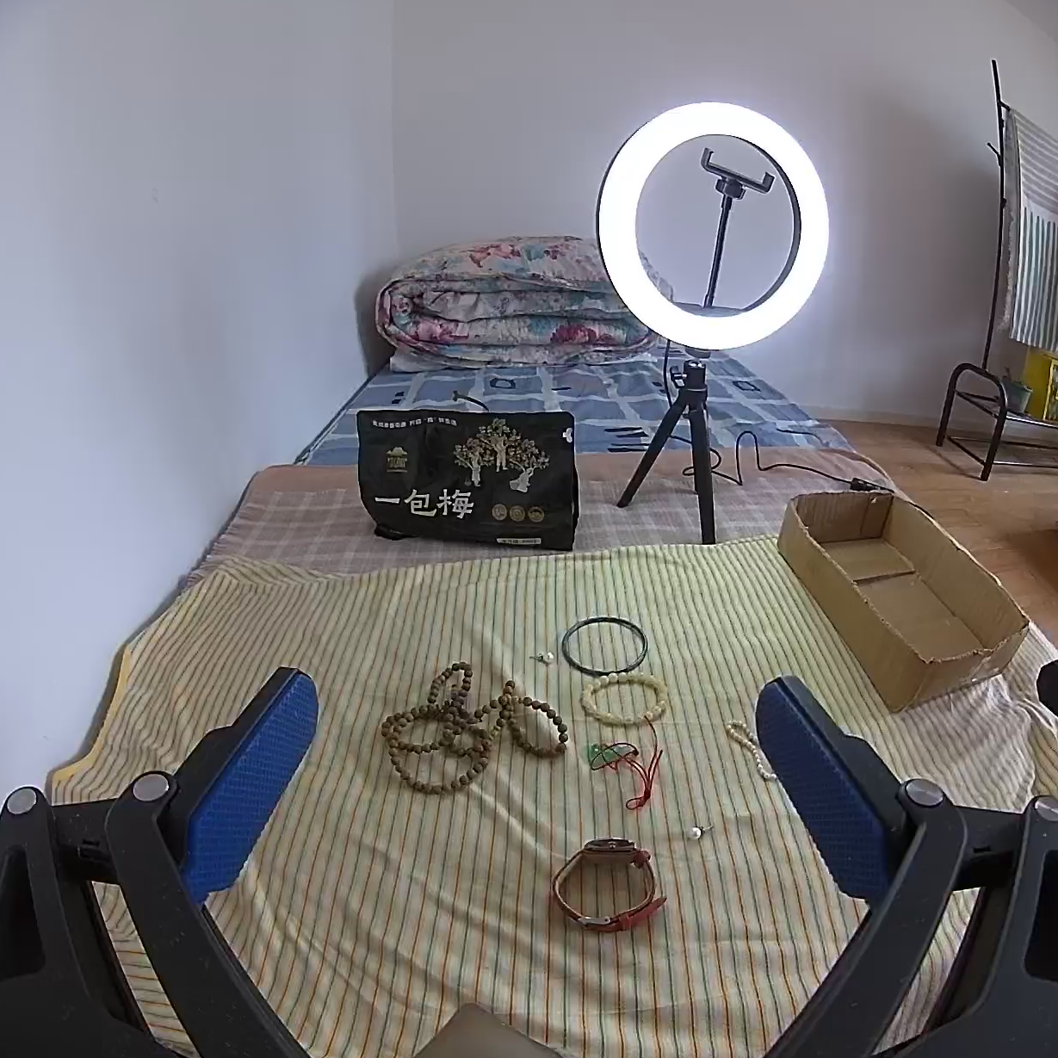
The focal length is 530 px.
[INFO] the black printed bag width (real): 137 mm
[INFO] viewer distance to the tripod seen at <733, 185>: 398 mm
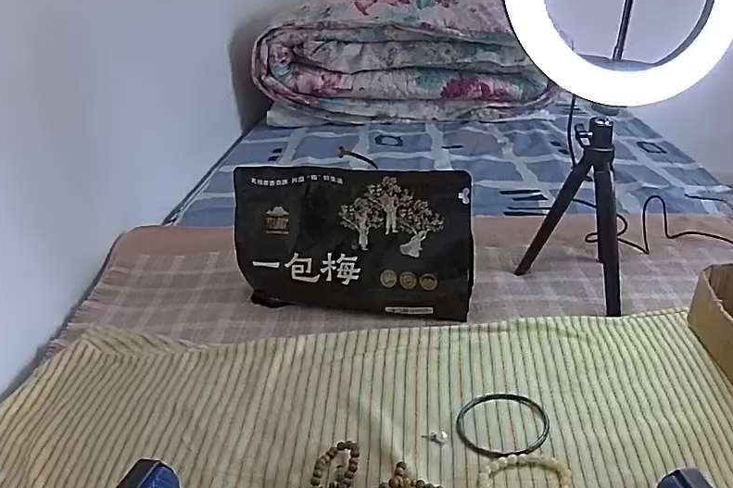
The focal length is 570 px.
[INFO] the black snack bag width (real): 139 mm
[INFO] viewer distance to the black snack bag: 547 mm
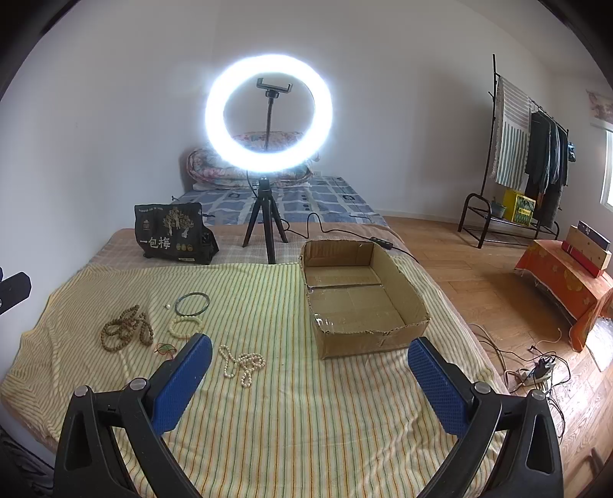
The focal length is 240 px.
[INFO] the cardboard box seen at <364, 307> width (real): 186 mm
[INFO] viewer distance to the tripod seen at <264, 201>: 519 mm
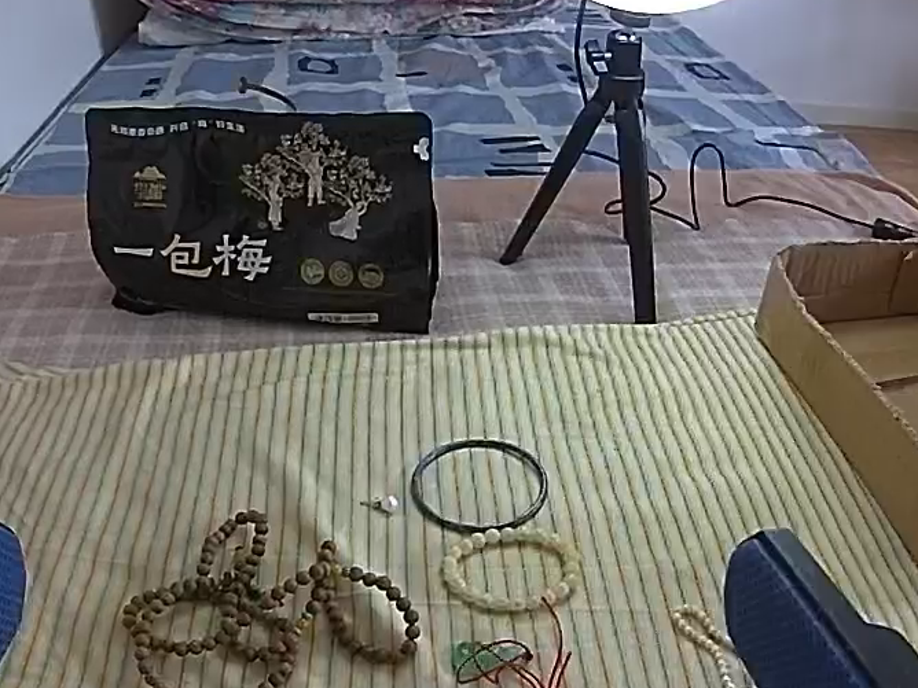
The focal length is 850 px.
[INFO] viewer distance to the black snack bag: 554 mm
